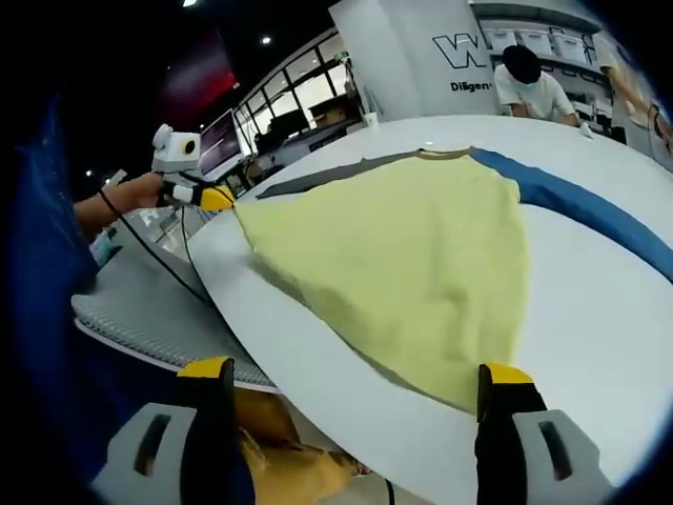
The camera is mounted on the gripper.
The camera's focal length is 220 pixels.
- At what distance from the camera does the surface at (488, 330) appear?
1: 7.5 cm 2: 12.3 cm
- 2
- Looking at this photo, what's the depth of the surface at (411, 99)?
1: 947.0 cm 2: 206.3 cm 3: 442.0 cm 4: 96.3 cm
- 2
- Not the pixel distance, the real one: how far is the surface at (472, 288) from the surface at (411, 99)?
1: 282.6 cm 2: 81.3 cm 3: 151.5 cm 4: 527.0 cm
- 1
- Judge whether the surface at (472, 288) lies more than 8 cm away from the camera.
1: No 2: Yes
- 2
